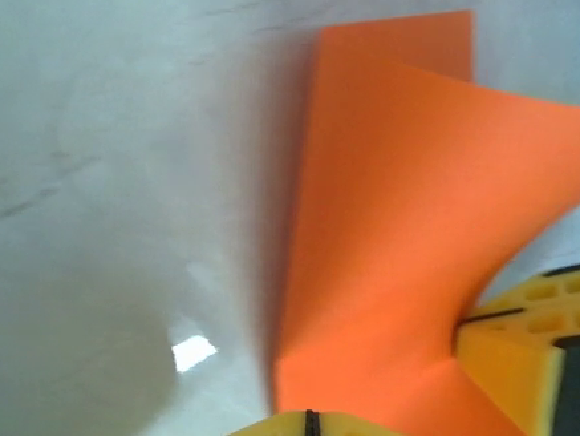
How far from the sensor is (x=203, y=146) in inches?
3.68

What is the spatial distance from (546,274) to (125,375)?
0.486 ft

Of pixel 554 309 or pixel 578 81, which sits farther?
pixel 578 81

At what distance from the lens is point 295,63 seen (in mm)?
106

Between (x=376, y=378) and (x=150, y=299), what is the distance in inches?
2.91

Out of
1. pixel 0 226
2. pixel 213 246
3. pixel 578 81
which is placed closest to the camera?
pixel 0 226

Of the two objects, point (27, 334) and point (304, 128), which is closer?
point (27, 334)

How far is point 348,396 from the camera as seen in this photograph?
131mm

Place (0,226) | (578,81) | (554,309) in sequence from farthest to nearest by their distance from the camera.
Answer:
(578,81)
(554,309)
(0,226)

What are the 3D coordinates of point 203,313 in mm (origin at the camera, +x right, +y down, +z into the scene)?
(-16, 18, 99)

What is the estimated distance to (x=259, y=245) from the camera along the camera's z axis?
0.106 m

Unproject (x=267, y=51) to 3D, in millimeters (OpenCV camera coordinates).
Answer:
(-4, -31, 100)

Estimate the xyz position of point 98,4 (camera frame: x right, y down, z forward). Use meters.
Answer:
(-0.028, -0.031, 0.078)

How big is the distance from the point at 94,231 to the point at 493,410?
0.495 ft

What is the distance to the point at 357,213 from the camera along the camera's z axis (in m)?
0.119

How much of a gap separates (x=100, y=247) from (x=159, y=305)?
0.015 metres

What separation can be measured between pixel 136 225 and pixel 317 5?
58 mm

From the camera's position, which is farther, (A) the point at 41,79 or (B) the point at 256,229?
(B) the point at 256,229

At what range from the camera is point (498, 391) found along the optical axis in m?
0.159

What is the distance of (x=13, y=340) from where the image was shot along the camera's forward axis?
7.5cm

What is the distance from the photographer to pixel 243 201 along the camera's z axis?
0.101m

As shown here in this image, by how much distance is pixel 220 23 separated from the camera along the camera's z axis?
0.303 ft

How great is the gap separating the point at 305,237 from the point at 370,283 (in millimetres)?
24
